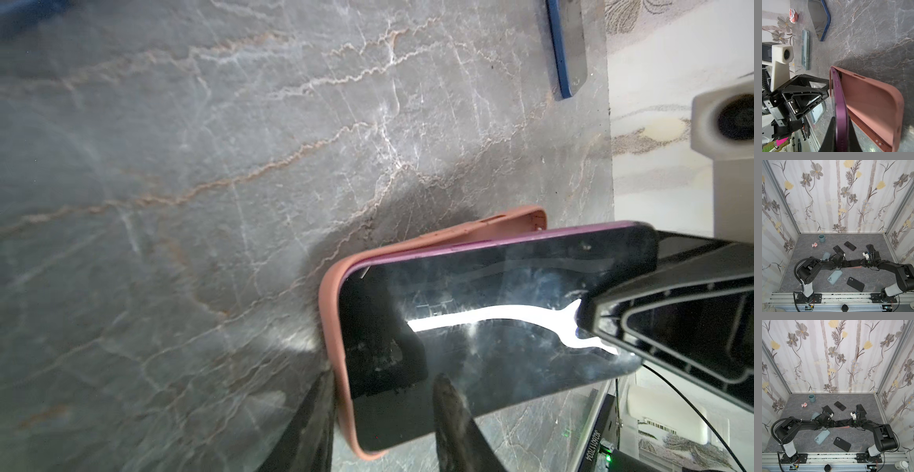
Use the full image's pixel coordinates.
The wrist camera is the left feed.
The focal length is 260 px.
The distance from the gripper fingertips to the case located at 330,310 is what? That's about 32 mm.
